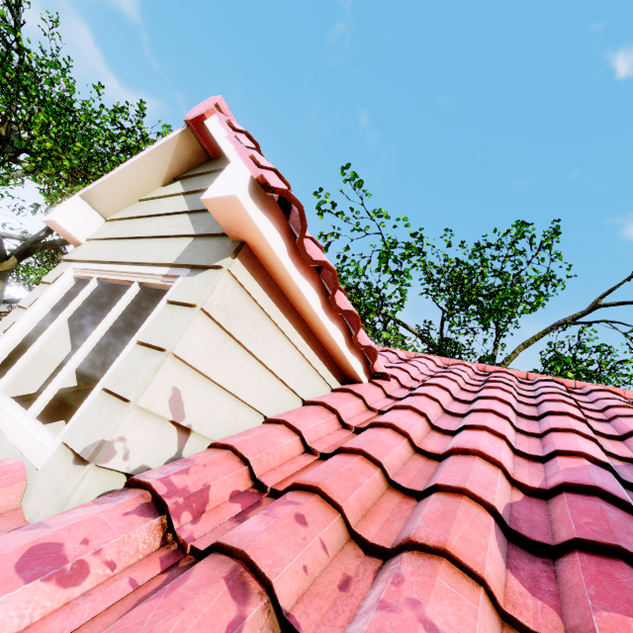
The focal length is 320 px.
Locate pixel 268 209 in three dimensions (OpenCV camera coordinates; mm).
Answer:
(-246, -551, 1626)

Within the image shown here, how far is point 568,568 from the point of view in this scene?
1.10 meters

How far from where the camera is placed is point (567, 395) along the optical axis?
122 inches

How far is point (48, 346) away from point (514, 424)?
12.5ft

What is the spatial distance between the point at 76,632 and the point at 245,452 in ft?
2.65

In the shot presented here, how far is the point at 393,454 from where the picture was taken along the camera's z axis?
172 centimetres

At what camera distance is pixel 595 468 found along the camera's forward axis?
1718mm

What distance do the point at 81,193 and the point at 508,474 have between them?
377 centimetres

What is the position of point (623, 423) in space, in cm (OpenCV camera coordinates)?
(242, 85, 249)

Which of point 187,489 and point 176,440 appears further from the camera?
point 176,440

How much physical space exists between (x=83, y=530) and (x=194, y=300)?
951mm

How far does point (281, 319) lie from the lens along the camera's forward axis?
2051 mm

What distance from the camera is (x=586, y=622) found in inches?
34.7

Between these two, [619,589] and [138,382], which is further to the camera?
[138,382]

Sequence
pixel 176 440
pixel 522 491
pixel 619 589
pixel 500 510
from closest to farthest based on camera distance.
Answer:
pixel 619 589 → pixel 500 510 → pixel 176 440 → pixel 522 491

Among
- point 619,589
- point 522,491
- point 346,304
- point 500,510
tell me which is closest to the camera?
point 619,589

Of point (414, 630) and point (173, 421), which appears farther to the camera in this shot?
point (173, 421)

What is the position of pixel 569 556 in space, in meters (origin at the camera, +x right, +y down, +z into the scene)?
(0.92, 0.87, 1.15)

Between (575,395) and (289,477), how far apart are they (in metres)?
3.77

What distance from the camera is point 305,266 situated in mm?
1947

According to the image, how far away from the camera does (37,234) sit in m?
8.69

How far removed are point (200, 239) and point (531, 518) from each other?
2.22 meters

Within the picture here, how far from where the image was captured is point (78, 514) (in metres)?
1.09
